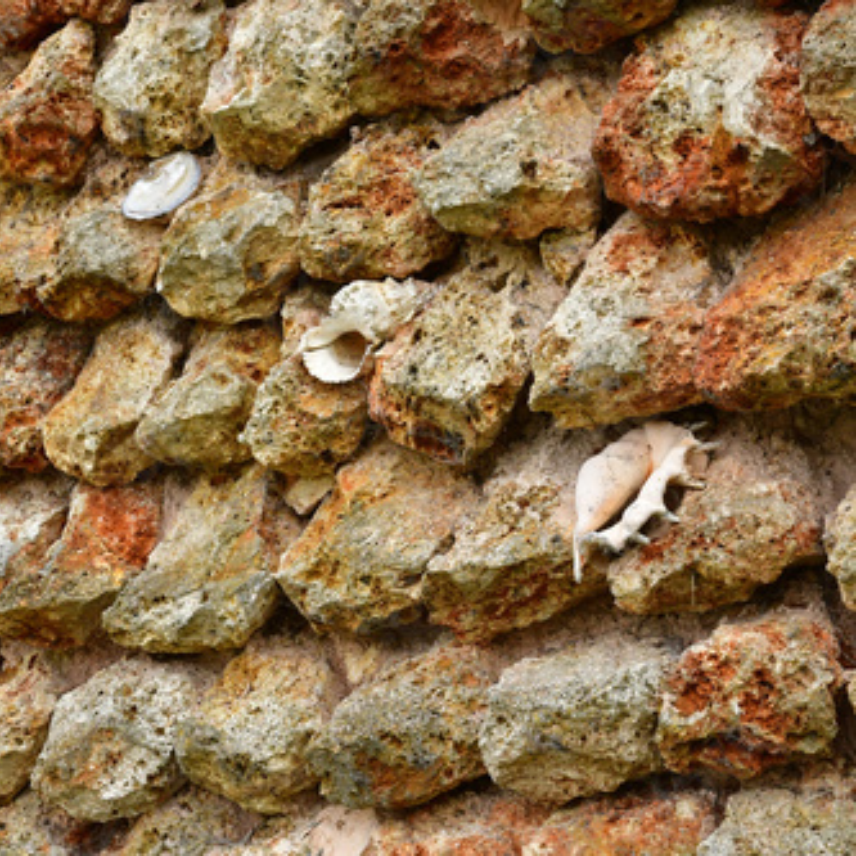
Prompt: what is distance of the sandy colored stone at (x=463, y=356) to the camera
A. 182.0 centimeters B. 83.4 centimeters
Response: A. 182.0 centimeters

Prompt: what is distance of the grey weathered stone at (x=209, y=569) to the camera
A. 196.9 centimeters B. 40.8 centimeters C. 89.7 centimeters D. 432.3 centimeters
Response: A. 196.9 centimeters

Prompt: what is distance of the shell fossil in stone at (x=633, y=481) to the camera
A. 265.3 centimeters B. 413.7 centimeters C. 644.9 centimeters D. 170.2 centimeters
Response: D. 170.2 centimeters

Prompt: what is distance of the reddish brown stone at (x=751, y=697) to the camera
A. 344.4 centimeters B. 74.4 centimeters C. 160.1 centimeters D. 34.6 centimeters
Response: C. 160.1 centimeters

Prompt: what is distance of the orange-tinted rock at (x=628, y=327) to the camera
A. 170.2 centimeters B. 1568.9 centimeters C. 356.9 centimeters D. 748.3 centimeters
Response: A. 170.2 centimeters

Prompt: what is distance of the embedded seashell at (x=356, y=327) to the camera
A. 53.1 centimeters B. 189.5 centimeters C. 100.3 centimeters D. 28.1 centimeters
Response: B. 189.5 centimeters

